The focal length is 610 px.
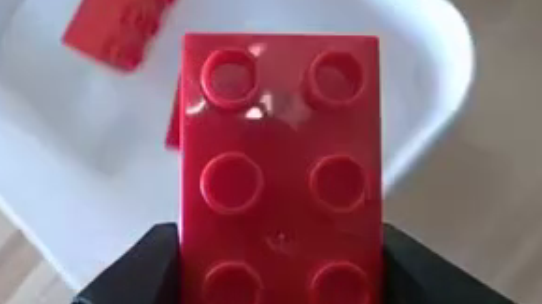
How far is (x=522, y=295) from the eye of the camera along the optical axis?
0.766 feet

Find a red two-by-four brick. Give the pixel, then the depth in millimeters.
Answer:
(283, 185), 90 millimeters

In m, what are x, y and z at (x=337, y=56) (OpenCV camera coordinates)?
(0.010, -0.014, 0.092)

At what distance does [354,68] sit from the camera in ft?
0.304

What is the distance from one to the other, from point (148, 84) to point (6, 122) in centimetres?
6.6

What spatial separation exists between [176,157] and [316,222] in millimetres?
186

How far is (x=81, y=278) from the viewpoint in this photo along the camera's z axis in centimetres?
19.3

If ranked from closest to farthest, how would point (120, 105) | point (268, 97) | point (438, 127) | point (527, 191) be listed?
1. point (268, 97)
2. point (438, 127)
3. point (527, 191)
4. point (120, 105)

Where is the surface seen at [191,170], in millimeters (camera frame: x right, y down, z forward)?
(-12, 3, 90)

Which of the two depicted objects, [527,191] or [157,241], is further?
[527,191]

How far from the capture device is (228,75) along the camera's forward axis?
9.1 centimetres

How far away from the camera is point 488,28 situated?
0.241m

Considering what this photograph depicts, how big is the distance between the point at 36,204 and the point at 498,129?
6.94 inches

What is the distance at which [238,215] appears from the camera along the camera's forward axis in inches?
3.51

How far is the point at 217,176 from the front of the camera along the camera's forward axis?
0.089m

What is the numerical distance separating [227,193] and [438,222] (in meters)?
0.170

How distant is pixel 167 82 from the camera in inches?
10.48
